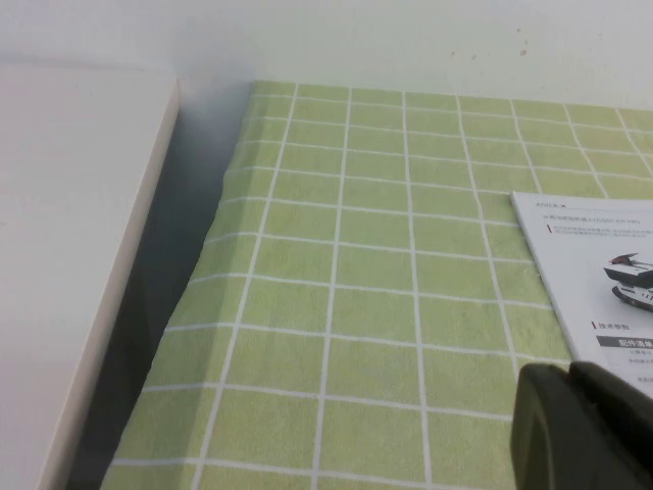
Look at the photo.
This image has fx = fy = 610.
1. From where the camera stands, is the surface at (429, 323) or the surface at (300, 135) closer?
surface at (429, 323)
2. From where the camera stands, is the surface at (473, 406) or the surface at (579, 63) closer?
surface at (473, 406)
3. From where the camera stands, is the surface at (502, 469) or the surface at (155, 314) closer?
surface at (502, 469)
4. distance from camera to the surface at (419, 455) (cm)? Leave out the unit.
27.8
5. Could you tell me how far apart the surface at (300, 135) and the surface at (155, 314) really are (cm)? Leave out the unit.
37.6
6. How far off is the surface at (473, 406) from the surface at (419, 455) (cm)? Leave out the unit.
4.1
